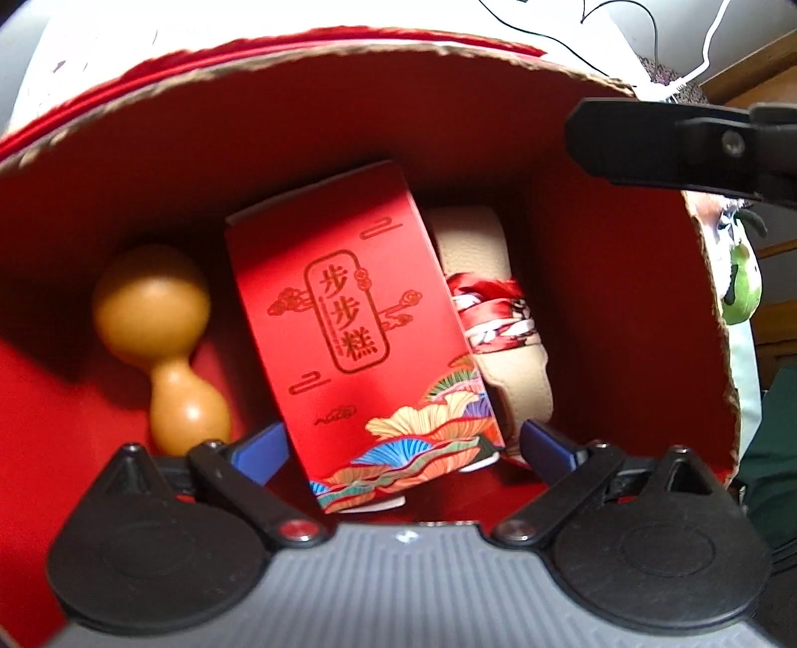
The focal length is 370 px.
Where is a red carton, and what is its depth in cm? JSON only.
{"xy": [377, 386], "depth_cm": 14.2}
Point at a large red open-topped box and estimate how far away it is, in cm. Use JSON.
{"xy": [173, 147], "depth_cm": 8.6}
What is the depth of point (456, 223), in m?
0.186
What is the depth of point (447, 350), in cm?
14.5
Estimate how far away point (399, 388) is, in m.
0.143
